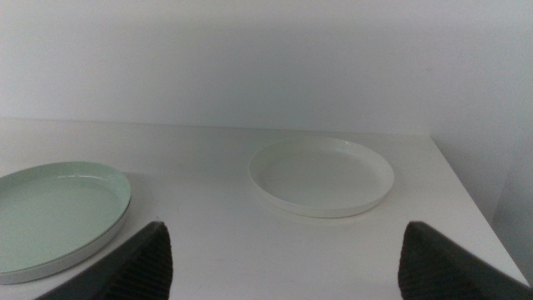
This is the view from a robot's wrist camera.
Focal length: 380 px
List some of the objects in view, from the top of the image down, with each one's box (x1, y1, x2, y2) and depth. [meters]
- white plate: [248, 137, 394, 218]; 0.498 m
- light green plate: [0, 162, 131, 284]; 0.411 m

